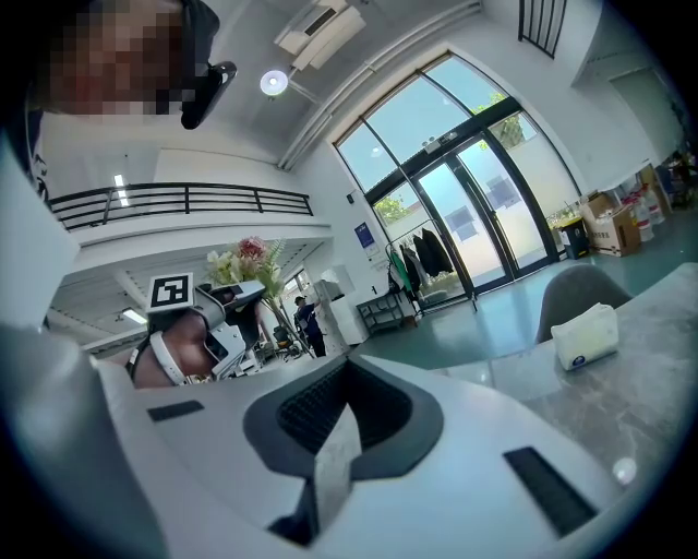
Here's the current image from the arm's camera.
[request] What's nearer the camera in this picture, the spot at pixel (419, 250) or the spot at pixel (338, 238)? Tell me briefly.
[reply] The spot at pixel (419, 250), by the look of it.
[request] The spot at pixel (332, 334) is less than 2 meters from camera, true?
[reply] no
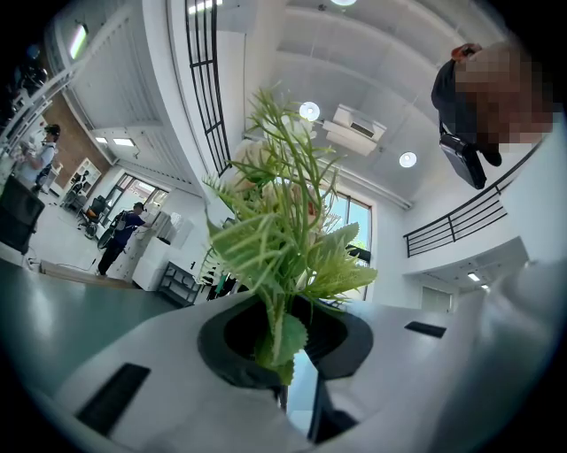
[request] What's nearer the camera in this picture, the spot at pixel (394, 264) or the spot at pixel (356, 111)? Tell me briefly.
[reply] The spot at pixel (356, 111), by the look of it.
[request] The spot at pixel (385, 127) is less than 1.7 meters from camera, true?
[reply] no
